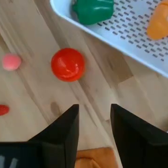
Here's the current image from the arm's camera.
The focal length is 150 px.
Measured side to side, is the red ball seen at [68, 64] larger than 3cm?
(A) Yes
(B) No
A

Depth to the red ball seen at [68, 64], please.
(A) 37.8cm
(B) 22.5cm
B

